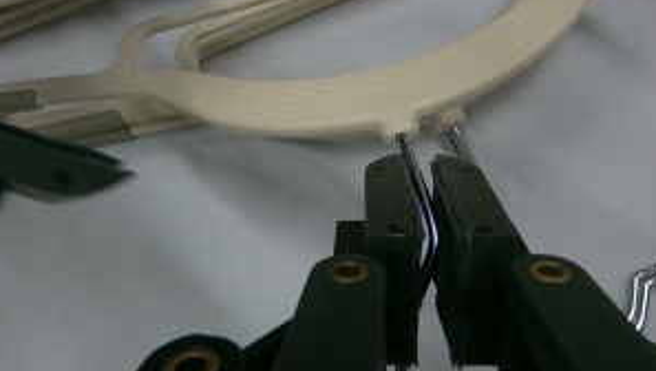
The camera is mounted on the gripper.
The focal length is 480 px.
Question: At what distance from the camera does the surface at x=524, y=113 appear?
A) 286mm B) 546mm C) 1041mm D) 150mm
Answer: D

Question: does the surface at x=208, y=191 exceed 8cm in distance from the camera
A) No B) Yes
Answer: B

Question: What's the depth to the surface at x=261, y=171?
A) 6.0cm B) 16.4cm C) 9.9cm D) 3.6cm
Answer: B

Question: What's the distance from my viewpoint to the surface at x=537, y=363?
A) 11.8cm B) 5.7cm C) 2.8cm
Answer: B

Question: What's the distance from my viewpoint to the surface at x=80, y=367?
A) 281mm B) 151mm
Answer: B

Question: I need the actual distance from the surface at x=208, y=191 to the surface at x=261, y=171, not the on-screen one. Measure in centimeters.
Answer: 1.9cm

